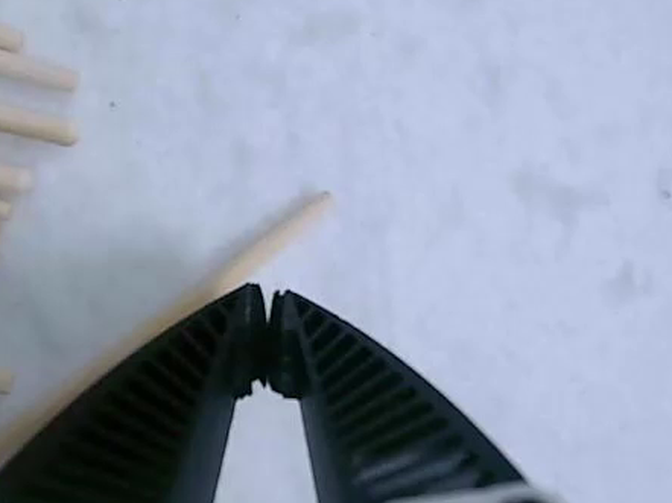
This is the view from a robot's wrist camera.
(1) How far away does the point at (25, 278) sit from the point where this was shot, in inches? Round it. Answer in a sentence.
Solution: The distance between the lens and the point at (25, 278) is 5 inches.
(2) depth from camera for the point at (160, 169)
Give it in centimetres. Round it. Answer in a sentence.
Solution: The camera sees the point at (160, 169) at a depth of 14 centimetres.
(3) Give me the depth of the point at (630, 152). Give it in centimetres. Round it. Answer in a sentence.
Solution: Along the camera's viewing axis, the point at (630, 152) is 18 centimetres out.
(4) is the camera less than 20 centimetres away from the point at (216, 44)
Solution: Yes.
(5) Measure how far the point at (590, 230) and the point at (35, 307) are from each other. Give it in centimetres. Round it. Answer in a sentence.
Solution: Measured in 3D, the distance from the point at (590, 230) to the point at (35, 307) is 13 centimetres.
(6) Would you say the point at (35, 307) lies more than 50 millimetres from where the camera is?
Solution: Yes.
